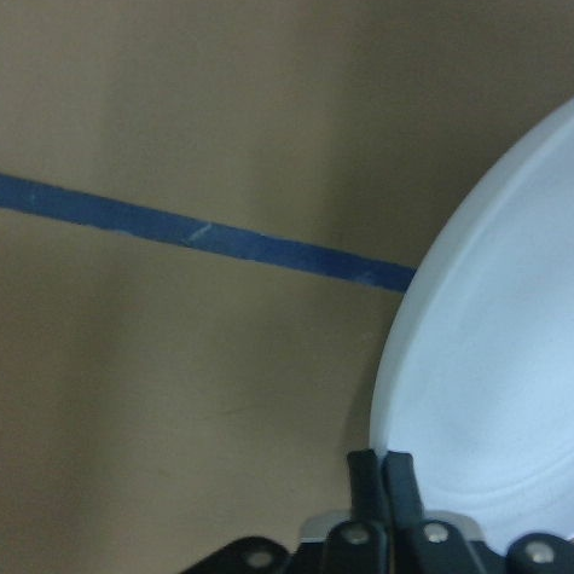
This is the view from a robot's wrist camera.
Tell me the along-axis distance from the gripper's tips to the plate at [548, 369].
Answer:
2.5 inches
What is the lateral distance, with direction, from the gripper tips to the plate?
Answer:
right 2.8 inches
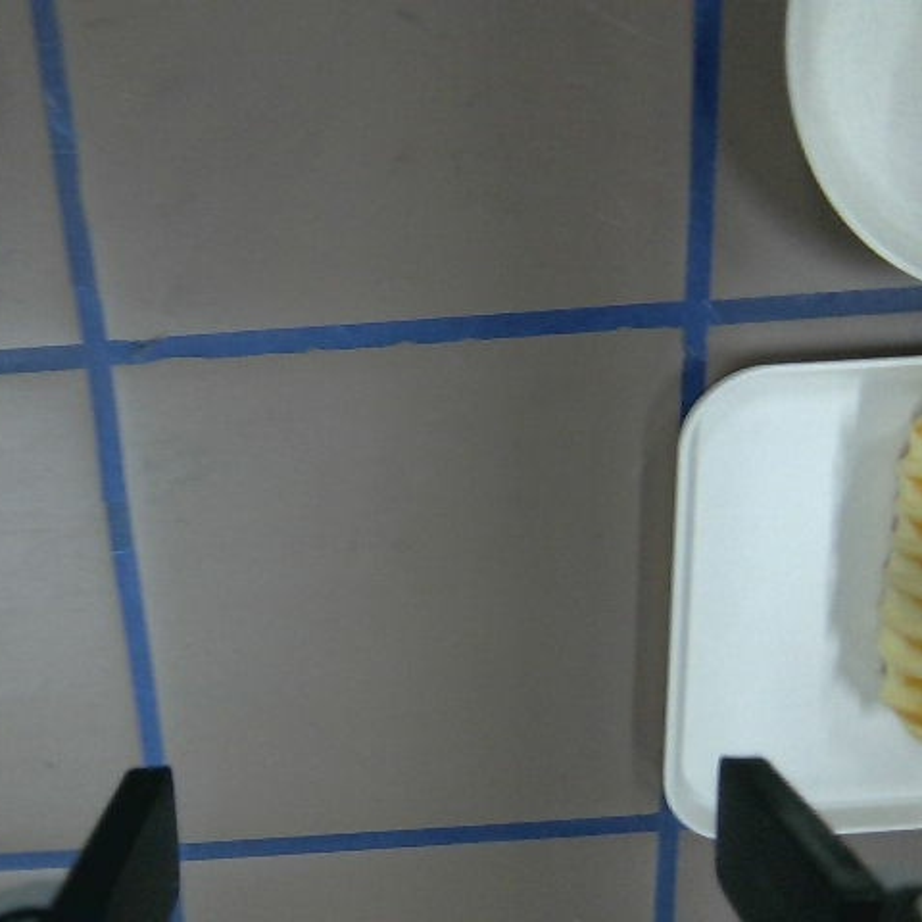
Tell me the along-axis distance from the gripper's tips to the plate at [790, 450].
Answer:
8.5 inches
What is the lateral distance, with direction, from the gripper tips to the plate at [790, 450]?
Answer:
right 6.3 inches
